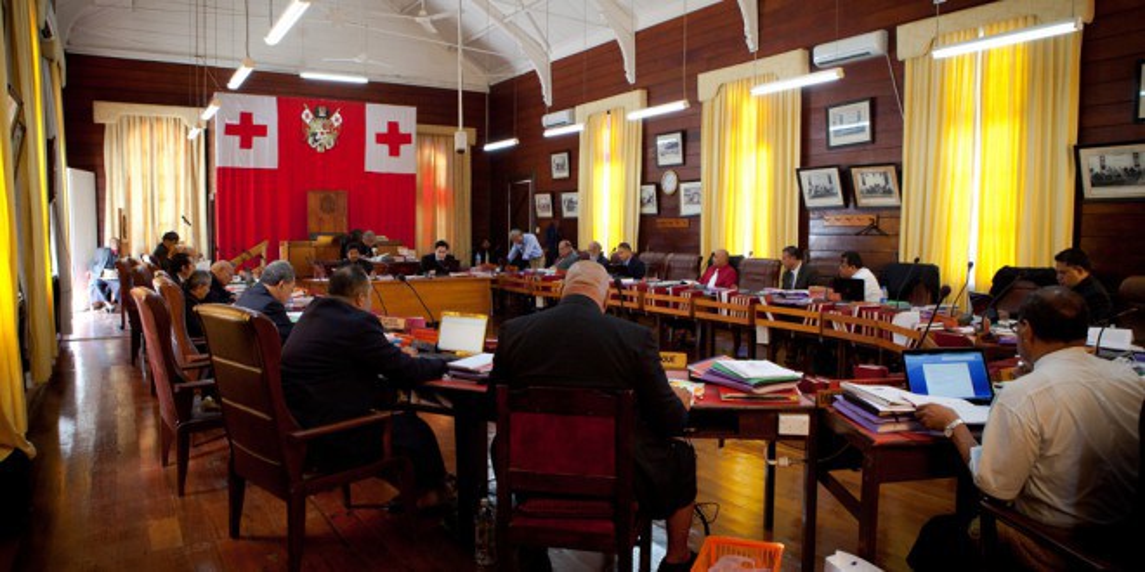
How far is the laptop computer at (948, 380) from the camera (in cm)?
258.6
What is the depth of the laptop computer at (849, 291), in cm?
597.3
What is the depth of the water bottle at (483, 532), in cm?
280.5
